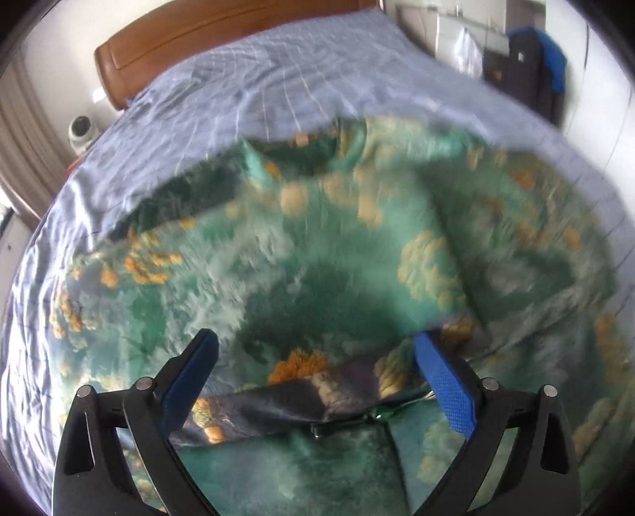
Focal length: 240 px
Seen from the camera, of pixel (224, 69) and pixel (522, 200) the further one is pixel (224, 69).
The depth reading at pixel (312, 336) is 4 in.
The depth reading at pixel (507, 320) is 4 in.
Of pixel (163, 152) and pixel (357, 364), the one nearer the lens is pixel (357, 364).
